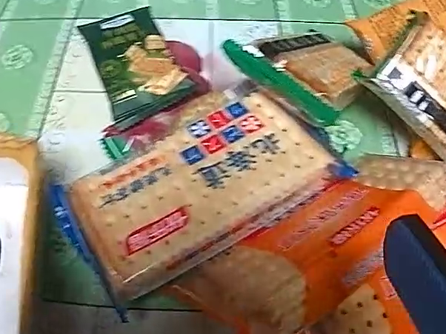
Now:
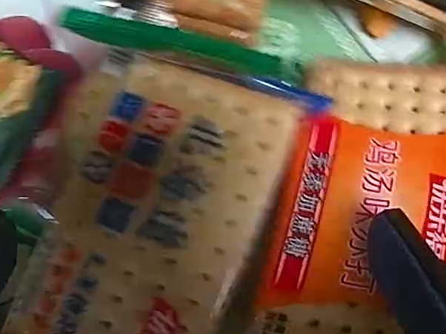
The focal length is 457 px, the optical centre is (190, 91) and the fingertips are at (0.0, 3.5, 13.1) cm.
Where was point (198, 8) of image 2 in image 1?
[302, 72]
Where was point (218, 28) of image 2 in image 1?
[308, 87]
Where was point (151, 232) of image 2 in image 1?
[205, 174]
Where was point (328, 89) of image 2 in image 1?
[355, 160]
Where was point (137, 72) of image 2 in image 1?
[250, 99]
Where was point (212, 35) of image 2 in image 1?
[303, 88]
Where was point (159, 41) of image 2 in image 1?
[270, 85]
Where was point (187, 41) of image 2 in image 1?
[287, 84]
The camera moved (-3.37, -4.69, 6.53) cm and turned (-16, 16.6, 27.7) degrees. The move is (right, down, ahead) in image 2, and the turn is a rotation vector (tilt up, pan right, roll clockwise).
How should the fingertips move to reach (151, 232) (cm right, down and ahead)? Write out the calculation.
Match in image 1: (205, 174)
Lens distortion: small
With the camera's turn undone = (205, 174) rotated by (16, -16.6, -27.7) degrees = (82, 65)
Shift in y = 65 - 232 = -167 px
Pixels from centre = 65 - 91 = -26 px
Depth = (focal length * move down - pixels from centre * move ahead) / shift = (457 * (-4.69) - (-26) * 6.53) / (-167) = (-2143.33 - (-169.78)) / (-167) = -1973.55 / (-167) = 11.8 cm
Right of the camera ≈ -1.1 cm
Down from the camera ≈ 3.8 cm
From the fingertips = (right, down, depth) - fingertips = (-1.1, 3.8, 11.8) - (0.0, 3.5, 13.1) = (-1.1, 0.3, -1.3) cm
Between the fingers? yes
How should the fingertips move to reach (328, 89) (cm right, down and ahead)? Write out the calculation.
Match in image 1: (355, 160)
Lens distortion: large, but it has little effect on this depth
With the camera's turn undone = (355, 160) rotated by (16, -16.6, -27.7) degrees = (204, -15)
Shift in x = 204 - 328 = -124 px
Pixels from centre = 204 - 190 = 14 px
Depth = (focal length * move right - pixels from centre * move ahead) / shift = (457 * (-3.37) - 14 * 6.53) / (-124) = (-1540.09 - 91.42) / (-124) = -1631.51 / (-124) = 13.2 cm
Right of the camera ≈ 4.1 cm
Down from the camera ≈ -0.1 cm
From the fingertips = (right, down, depth) - fingertips = (4.1, -0.1, 13.2) - (0.0, 3.5, 13.1) = (4.1, -3.6, 0.1) cm
Between the fingers? no
